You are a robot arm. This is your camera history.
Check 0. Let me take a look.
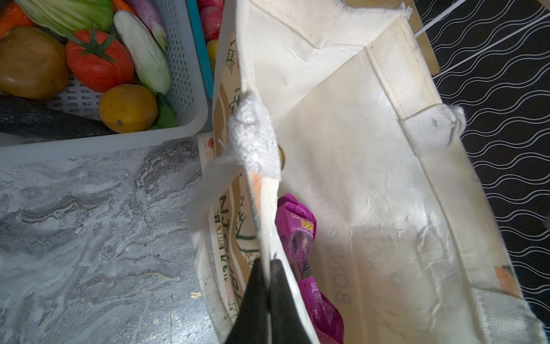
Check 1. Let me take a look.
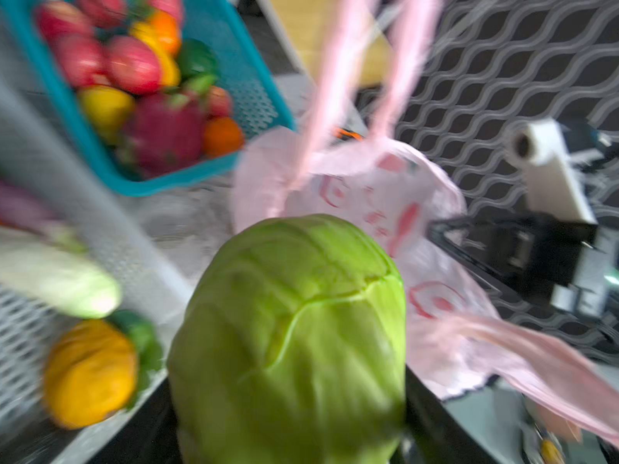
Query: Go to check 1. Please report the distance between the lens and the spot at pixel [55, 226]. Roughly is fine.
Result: 9 inches
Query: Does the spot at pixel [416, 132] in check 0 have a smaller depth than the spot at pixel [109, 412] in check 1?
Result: Yes
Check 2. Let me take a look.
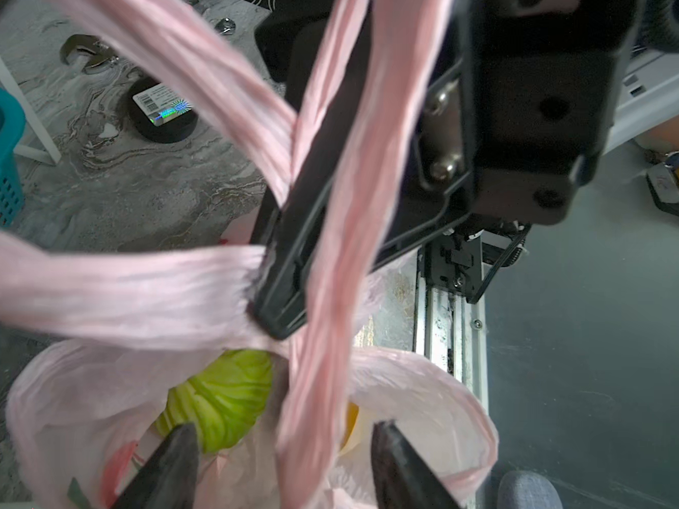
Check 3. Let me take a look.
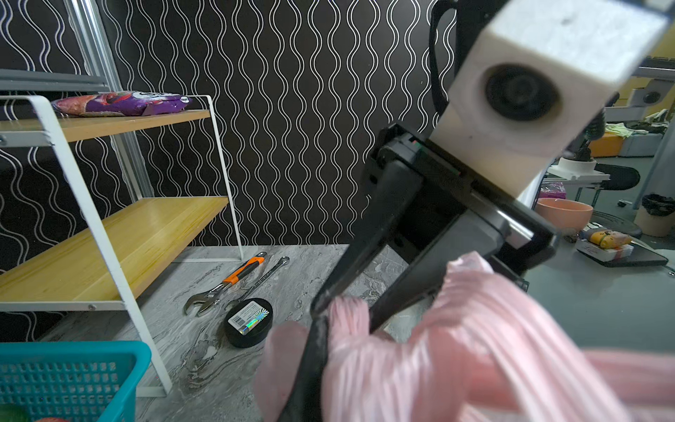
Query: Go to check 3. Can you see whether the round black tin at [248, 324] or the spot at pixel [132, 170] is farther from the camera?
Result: The spot at pixel [132, 170]
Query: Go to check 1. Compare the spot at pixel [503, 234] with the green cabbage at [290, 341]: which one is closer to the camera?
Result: The green cabbage at [290, 341]
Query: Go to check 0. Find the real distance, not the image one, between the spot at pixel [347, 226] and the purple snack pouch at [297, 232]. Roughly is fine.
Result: 3 inches
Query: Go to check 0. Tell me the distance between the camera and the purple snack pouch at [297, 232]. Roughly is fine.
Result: 10 inches
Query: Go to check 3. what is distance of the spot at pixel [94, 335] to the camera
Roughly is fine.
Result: 16 inches
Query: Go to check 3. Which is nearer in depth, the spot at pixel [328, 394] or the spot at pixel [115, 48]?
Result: The spot at pixel [328, 394]
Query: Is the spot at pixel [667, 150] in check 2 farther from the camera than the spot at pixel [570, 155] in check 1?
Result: Yes
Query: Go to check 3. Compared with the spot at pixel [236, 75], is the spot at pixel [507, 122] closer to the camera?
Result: Yes
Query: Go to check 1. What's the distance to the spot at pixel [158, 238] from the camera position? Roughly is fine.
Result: 13 inches
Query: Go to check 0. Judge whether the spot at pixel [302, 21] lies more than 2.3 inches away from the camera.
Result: Yes
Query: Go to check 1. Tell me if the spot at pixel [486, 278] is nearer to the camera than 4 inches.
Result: No
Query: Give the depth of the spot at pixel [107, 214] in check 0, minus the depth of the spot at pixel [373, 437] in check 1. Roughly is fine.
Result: 8 inches
